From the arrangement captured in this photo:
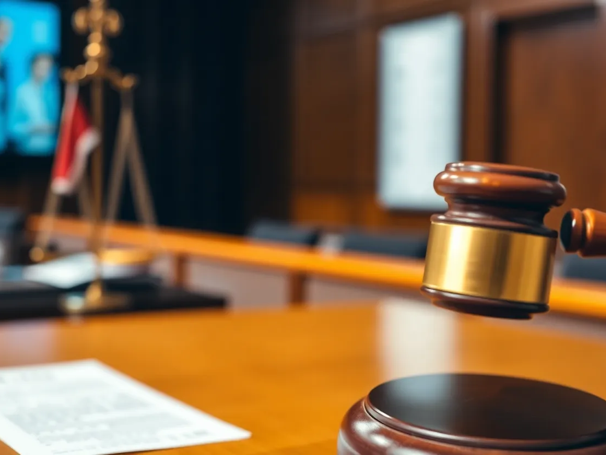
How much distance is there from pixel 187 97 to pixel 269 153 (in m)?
1.04

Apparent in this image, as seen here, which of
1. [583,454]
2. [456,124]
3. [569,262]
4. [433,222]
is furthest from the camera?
[456,124]

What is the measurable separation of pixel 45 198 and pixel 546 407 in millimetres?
7861

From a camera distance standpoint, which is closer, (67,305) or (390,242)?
(67,305)

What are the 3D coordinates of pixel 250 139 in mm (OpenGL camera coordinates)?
(-544, 915, -8656)

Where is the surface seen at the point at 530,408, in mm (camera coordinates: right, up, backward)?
(150, -119, -551)

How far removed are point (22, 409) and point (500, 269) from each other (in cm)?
47

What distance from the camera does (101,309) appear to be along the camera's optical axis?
6.33 ft

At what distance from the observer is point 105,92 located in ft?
26.9

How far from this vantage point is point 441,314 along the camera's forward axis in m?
1.61

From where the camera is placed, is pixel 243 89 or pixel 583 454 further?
pixel 243 89

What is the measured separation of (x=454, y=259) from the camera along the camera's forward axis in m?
0.55

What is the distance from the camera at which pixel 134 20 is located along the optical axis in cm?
827

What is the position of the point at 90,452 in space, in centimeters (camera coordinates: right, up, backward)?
(-16, -17, -64)

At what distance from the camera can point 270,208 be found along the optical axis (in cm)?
831

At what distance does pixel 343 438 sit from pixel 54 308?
164 centimetres

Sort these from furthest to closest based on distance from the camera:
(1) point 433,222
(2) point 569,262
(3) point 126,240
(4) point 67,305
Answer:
(3) point 126,240 → (2) point 569,262 → (4) point 67,305 → (1) point 433,222

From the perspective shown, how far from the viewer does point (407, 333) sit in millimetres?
1238

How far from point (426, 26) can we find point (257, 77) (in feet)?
8.35

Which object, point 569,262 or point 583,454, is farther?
point 569,262

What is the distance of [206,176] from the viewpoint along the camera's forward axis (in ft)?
28.3

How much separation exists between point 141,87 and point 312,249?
514 cm

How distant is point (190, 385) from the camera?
0.89 meters
